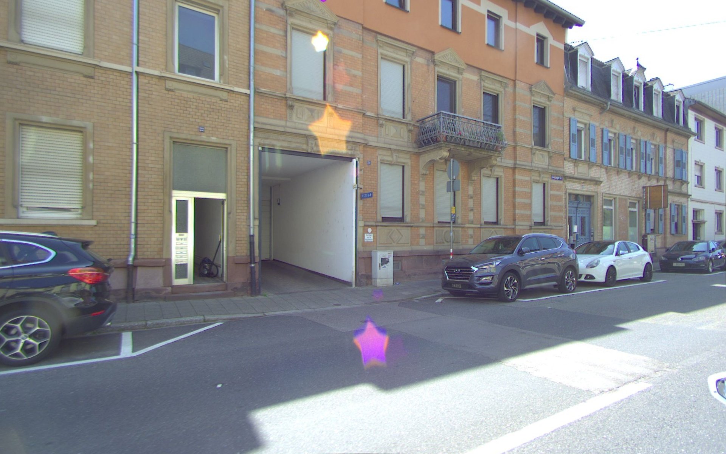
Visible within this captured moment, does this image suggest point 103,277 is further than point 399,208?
No

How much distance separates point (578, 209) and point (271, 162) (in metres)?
15.1

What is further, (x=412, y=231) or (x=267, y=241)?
(x=267, y=241)

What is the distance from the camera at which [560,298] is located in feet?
29.7

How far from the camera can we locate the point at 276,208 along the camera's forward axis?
17.1 meters

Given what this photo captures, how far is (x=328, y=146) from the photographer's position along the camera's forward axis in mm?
10794

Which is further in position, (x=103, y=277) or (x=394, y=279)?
(x=394, y=279)

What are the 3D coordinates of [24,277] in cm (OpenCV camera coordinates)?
(-418, 56, 456)

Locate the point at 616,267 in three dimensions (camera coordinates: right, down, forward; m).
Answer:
(8.34, 1.21, 12.38)

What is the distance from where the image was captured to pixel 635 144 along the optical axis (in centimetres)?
2126

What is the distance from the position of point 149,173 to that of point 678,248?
21.2 m

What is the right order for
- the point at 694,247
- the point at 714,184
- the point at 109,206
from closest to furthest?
the point at 109,206 → the point at 694,247 → the point at 714,184

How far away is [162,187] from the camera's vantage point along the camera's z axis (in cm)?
849

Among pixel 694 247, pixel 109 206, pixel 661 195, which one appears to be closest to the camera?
pixel 109 206

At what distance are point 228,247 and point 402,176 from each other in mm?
6047

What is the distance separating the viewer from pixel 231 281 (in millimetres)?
9315

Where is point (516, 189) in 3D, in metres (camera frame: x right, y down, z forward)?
(6.28, -1.61, 15.49)

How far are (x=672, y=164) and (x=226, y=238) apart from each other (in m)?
27.5

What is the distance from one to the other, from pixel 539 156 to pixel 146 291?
15397mm

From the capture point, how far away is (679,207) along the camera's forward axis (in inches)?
955

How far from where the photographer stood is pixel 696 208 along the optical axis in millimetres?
26244

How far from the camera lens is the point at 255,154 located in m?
9.62

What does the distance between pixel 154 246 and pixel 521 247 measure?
29.0 ft
